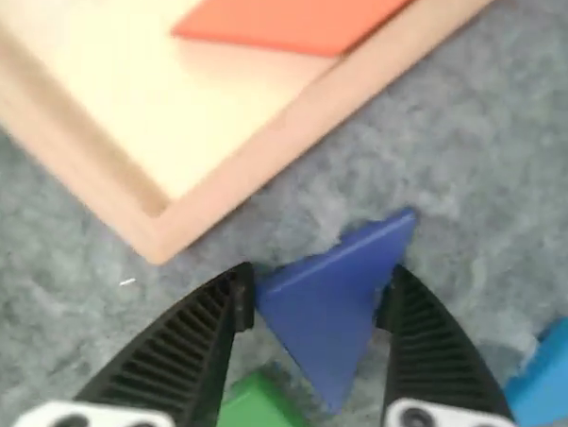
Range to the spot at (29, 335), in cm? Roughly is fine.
12
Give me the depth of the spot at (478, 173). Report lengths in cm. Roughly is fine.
11
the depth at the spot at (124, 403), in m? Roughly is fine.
0.08
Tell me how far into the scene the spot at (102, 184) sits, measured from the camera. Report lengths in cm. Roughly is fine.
10
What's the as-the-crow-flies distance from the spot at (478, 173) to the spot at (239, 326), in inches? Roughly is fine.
3
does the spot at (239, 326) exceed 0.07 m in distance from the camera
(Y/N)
Y
